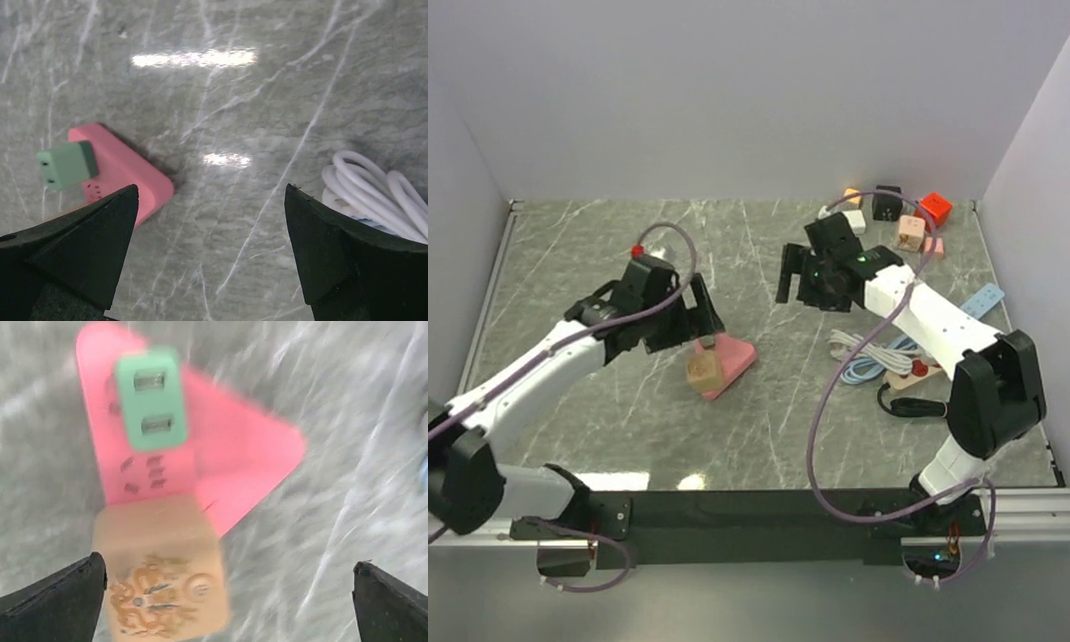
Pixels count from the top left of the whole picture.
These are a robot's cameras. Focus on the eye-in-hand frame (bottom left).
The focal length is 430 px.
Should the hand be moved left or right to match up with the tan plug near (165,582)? left
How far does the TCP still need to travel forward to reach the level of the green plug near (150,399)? roughly 7 cm
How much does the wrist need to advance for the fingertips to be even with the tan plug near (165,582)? roughly 2 cm
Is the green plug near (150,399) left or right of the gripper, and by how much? 3 cm left
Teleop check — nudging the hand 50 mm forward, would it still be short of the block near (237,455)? yes
